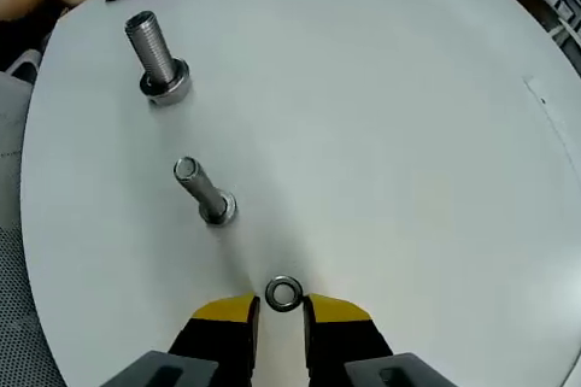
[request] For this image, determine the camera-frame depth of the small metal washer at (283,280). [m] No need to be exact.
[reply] I'd estimate 0.13 m.
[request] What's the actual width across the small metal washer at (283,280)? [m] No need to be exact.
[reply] 0.02 m, roughly.
